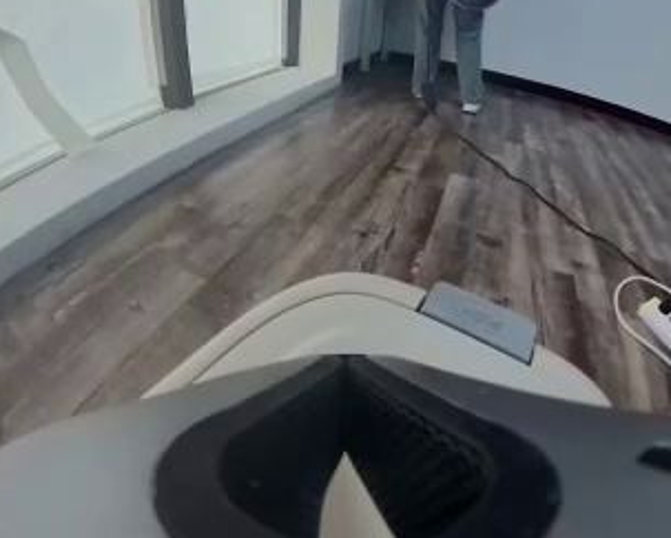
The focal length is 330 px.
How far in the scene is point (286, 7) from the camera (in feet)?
5.002

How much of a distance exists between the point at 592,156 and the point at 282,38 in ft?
6.108

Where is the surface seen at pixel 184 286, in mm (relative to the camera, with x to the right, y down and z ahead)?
(-320, 47, 692)

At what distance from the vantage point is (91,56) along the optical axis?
82.1 cm

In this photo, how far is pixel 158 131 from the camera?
3.399 feet

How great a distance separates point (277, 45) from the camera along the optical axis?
1674 millimetres

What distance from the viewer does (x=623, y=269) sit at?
2.618ft

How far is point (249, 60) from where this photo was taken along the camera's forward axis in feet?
5.020

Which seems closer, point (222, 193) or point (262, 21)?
point (222, 193)

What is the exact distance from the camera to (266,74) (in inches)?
64.51

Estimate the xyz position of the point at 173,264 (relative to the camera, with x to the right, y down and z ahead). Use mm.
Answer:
(-369, 1, 732)

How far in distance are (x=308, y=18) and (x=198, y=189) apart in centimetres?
138.1

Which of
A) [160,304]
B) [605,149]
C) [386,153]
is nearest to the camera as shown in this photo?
[160,304]

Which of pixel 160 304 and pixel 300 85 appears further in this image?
pixel 300 85

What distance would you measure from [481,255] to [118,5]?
142.3cm

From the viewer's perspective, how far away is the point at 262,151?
3.736 feet

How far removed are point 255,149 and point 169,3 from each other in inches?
25.41

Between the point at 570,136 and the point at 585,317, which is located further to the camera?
the point at 570,136

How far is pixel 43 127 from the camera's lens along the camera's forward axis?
0.774 meters

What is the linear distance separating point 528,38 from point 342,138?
1927mm

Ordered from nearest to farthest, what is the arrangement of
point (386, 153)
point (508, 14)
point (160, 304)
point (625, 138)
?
1. point (160, 304)
2. point (386, 153)
3. point (625, 138)
4. point (508, 14)

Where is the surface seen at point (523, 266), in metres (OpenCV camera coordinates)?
(0.481, 0.010, 0.800)

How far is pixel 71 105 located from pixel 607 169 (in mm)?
2233
